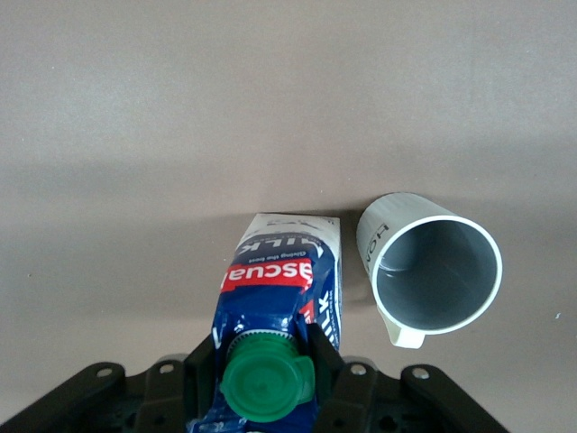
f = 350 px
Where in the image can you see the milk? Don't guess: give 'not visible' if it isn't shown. (282, 299)
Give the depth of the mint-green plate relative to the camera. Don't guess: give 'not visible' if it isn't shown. not visible
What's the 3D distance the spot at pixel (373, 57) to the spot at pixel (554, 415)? 15.7 inches
